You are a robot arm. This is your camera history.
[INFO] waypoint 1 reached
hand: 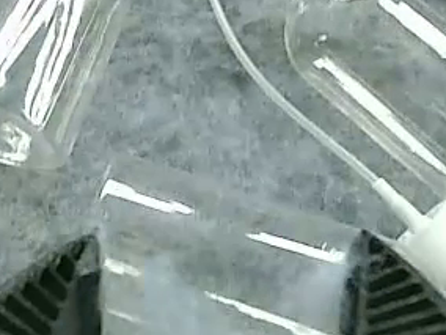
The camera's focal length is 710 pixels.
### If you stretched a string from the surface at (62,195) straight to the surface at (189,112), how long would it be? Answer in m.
Measured in 3D, the distance from the surface at (62,195) to the surface at (189,112) is 0.050 meters.

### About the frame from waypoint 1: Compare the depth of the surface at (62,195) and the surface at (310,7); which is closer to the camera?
The nearer to the camera, of the surface at (62,195) and the surface at (310,7), is the surface at (62,195).

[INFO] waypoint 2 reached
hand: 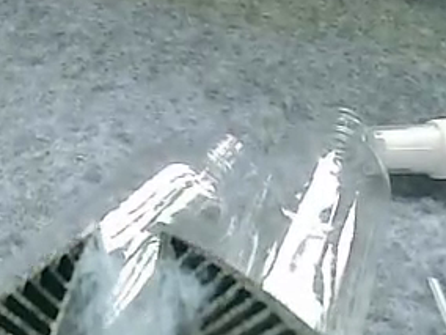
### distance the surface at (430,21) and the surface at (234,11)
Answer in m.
A straight line from the surface at (430,21) to the surface at (234,11) would be 0.094 meters long.

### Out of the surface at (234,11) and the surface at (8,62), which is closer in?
Looking at the surface at (234,11) and the surface at (8,62), what sits nearer the lens is the surface at (8,62).

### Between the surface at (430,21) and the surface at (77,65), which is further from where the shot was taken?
As for the surface at (77,65) and the surface at (430,21), the farther away is the surface at (430,21).

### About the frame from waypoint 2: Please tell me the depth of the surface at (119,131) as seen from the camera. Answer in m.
The scene depth at the surface at (119,131) is 0.268 meters.

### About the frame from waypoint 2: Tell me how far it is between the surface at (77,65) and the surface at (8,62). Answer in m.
Going straight from the surface at (77,65) to the surface at (8,62) covers 0.028 meters.

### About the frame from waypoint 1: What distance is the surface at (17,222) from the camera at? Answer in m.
In camera coordinates, the surface at (17,222) has a depth of 0.205 meters.

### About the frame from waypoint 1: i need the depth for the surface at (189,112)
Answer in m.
The distance from the camera to the surface at (189,112) is 0.232 meters.

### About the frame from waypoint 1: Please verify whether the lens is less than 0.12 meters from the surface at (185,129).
No.

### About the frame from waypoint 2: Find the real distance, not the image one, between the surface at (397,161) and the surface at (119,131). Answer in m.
The estimated distance from the surface at (119,131) to the surface at (397,161) is 0.103 meters.

